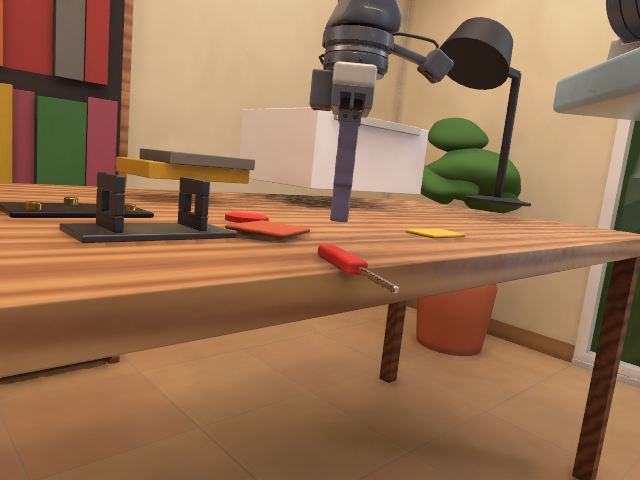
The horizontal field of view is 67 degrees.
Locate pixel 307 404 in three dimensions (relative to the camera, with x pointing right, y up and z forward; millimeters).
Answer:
(-43, -569, 1678)

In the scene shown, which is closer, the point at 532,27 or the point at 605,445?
the point at 605,445

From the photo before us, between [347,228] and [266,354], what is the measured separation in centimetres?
138.5

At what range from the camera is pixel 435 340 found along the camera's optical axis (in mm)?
2303

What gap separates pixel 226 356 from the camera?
2.009 m

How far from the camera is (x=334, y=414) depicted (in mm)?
1629

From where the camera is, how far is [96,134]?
5.346 ft

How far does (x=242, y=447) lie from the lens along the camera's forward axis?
1.392 meters

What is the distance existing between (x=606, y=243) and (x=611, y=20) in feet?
1.723

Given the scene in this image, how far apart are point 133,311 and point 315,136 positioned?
80.1cm

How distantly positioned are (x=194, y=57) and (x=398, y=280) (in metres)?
1.884

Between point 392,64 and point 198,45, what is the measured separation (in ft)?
4.307

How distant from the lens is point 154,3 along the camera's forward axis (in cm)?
195.5

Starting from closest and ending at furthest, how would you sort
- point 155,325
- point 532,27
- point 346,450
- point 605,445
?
point 155,325 < point 346,450 < point 605,445 < point 532,27

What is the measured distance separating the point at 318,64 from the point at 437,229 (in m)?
1.938

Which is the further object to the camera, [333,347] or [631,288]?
[333,347]

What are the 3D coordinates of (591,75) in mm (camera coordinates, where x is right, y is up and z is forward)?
(340, 206, 607)

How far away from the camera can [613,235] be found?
1210mm

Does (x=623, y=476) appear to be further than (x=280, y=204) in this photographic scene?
Yes

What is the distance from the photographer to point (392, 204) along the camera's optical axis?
5.002 feet

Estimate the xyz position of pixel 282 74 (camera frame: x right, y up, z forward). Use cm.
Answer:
(-18.8, 83.0, 243.4)

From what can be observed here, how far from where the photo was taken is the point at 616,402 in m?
1.948

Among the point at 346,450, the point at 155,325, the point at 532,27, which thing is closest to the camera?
the point at 155,325
